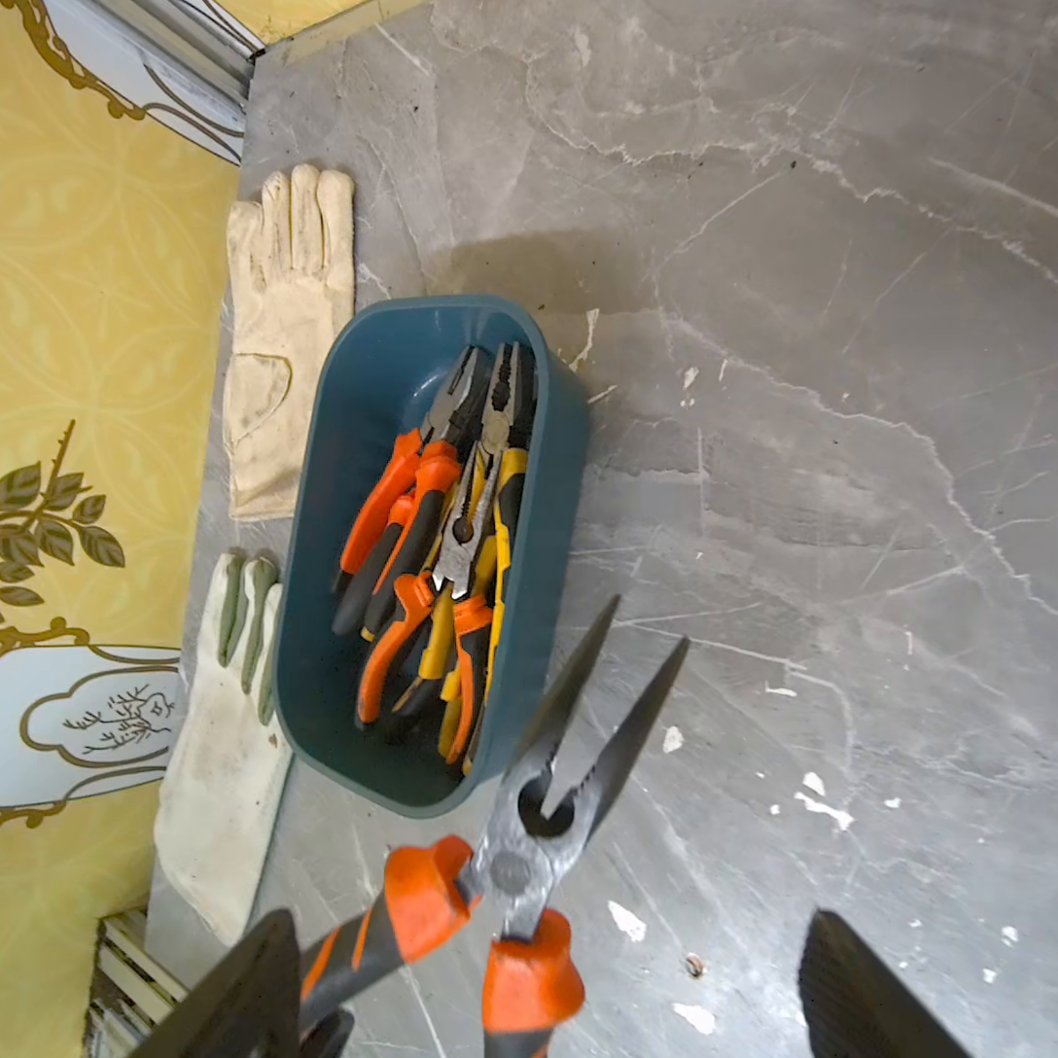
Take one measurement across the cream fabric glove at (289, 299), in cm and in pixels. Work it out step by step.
Physical span ≈ 24.3 cm
Opposite edges: (284, 516), (293, 169)
Span in pixels = √((293 - 284)² + (516 - 169)²) = 347 px
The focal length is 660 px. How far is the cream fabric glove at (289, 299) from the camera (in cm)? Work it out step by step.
Distance from the camera = focal length · physical span / span in pixels = 660 · 24.3 / 347 = 46.2 cm
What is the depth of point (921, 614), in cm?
26.9
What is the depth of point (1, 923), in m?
0.518
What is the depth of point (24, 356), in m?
0.476
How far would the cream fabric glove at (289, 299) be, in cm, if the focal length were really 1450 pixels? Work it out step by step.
Distance from the camera = focal length · physical span / span in pixels = 1450 · 24.3 / 347 = 101.5 cm
